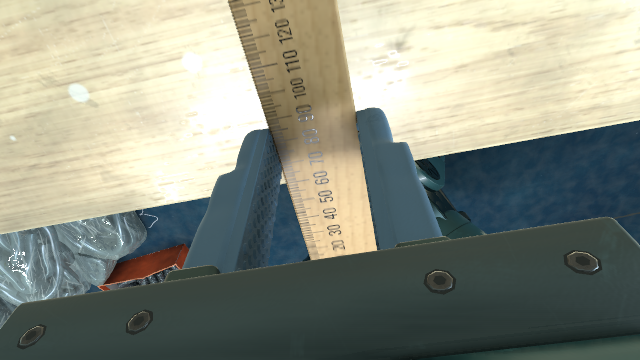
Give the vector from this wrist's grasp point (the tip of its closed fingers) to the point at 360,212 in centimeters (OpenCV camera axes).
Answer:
(1.9, 3.0, 1.8)

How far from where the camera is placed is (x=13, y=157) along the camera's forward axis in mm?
293

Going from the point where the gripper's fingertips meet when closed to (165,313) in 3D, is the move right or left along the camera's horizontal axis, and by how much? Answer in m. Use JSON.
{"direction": "left", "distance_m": 0.025}

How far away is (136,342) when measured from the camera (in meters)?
0.061

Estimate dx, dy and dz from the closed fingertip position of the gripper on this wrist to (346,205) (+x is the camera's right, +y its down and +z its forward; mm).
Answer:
(13, 27, 15)

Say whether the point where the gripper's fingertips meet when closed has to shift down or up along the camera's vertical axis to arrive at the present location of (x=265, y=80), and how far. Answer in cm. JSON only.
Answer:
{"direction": "up", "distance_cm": 2.0}

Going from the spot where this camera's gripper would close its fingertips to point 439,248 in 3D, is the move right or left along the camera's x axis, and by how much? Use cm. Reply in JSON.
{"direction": "right", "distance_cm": 2.1}

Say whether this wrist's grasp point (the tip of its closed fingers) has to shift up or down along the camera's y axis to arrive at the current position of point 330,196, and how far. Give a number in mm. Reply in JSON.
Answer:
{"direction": "down", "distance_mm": 23}

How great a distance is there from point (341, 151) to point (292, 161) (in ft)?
0.067

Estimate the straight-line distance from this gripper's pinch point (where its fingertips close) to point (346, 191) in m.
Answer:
0.026

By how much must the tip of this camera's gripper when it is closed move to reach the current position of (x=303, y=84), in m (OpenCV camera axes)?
(-0.005, -0.018, -0.016)

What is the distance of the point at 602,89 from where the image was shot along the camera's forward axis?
264 mm

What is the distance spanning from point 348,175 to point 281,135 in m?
0.033

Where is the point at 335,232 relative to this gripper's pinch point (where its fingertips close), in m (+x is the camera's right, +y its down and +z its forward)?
(0.008, 0.040, 0.025)

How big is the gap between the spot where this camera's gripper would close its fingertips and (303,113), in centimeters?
1.5

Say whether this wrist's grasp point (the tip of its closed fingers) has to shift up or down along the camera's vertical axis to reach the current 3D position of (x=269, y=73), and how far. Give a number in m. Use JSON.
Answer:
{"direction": "up", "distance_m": 0.022}

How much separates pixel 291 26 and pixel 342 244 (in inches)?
3.98

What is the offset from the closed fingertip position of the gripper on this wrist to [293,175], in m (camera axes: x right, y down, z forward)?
(-0.010, 0.014, 0.006)

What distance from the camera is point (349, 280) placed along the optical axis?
6.2cm

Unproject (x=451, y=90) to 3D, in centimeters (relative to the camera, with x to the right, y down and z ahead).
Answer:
(9.2, -6.2, 26.4)
